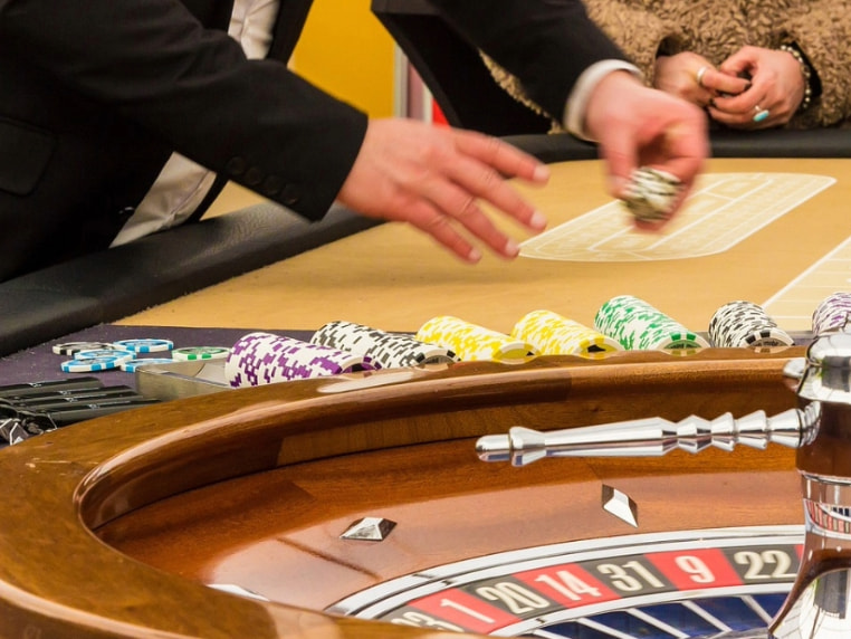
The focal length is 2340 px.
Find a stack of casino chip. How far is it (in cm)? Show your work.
Pixel: (381, 346)
Endpoints: (314, 334), (457, 360)
Size in pixels = √((457 - 314)² + (360 - 334)²) = 145 px
Physical size ≈ 8.9 cm
Depth = focal length × physical size / size in pixels = 2340 × 8.9 / 145 = 143.6 cm
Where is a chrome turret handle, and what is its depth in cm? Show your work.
Pixel: (651, 438)
Endpoints: (477, 449), (815, 425)
Size in pixels = √((815 - 477)² + (449 - 425)²) = 339 px
Physical size ≈ 14.6 cm
Depth = focal length × physical size / size in pixels = 2340 × 14.6 / 339 = 100.8 cm
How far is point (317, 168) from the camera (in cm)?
189.0
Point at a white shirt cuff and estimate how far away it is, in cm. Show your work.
Pixel: (586, 91)
Endpoints: (564, 127), (615, 59)
Size in pixels = √((615 - 564)² + (127 - 59)²) = 85 px
Physical size ≈ 7.8 cm
Depth = focal length × physical size / size in pixels = 2340 × 7.8 / 85 = 214.7 cm
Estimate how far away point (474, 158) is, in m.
1.833
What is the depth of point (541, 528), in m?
1.191
